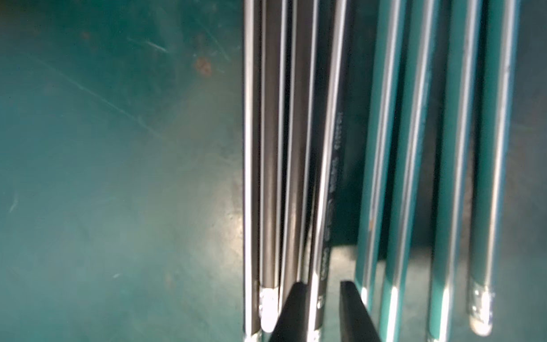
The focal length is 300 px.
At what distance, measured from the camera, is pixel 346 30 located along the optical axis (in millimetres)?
81

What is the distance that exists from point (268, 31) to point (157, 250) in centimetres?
9.5

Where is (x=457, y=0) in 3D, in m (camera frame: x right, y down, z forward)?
(0.050, -0.043, 0.071)

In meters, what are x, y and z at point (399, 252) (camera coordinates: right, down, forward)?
(0.043, 0.025, 0.099)

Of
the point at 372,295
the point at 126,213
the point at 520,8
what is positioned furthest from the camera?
the point at 126,213

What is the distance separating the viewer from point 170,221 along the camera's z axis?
127 mm

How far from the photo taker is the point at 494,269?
0.091 meters

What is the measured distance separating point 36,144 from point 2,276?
73 millimetres

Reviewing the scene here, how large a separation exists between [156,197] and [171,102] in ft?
0.119

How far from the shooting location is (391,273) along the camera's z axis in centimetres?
10.3

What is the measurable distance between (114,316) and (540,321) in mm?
173

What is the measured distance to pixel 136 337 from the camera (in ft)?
0.513

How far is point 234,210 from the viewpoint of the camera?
11.7cm

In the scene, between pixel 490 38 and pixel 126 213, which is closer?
pixel 490 38

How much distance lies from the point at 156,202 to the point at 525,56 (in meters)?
0.133

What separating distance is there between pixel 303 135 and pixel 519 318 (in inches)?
3.77

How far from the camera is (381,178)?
0.303 ft

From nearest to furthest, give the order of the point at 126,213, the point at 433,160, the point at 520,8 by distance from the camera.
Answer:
1. the point at 520,8
2. the point at 433,160
3. the point at 126,213

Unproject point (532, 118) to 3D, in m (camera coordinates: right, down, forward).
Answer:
(0.075, -0.014, 0.076)

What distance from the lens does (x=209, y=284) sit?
5.23 inches

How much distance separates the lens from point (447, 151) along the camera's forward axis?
0.084 meters

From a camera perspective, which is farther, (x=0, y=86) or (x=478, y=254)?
(x=0, y=86)

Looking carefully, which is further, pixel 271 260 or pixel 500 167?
pixel 271 260
